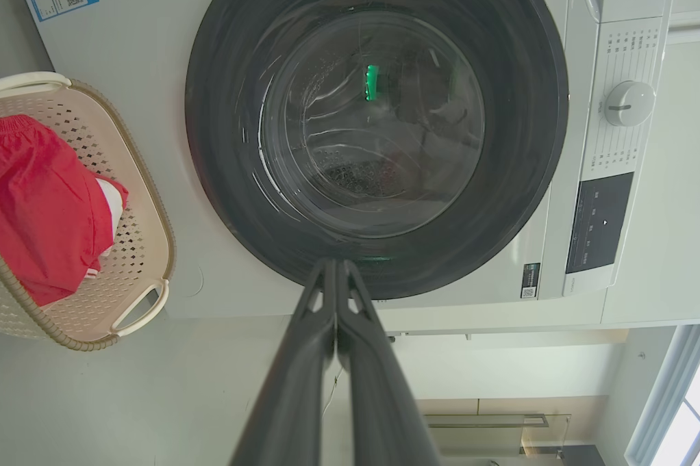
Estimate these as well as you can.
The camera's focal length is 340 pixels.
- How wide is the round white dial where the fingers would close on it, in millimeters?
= 52
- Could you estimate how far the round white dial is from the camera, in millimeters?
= 359
